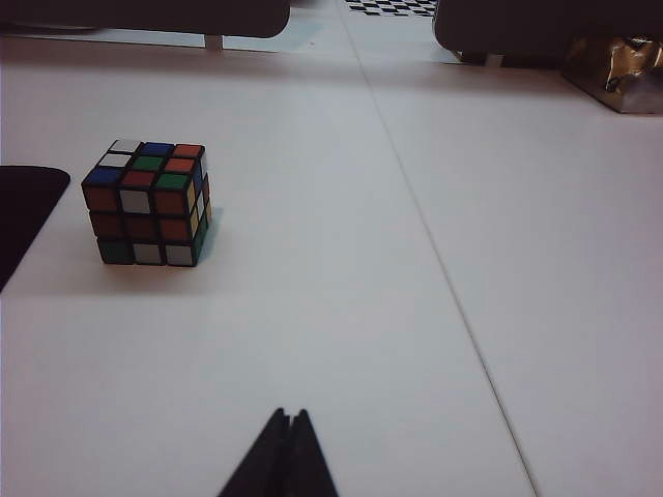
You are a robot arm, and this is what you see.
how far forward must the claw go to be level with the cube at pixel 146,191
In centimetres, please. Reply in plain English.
The remaining forward travel before the fingers are even with the cube at pixel 146,191 is 17.7 centimetres.

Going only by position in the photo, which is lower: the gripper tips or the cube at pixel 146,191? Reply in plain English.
In the photo, the gripper tips appear lower than the cube at pixel 146,191.

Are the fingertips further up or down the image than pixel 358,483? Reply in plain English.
In the image, the fingertips appear further up.

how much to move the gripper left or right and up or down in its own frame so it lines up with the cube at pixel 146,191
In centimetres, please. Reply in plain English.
Aligning the claw with the cube at pixel 146,191 in the gripper frame takes 10.2 centimetres left and 3.0 centimetres down.

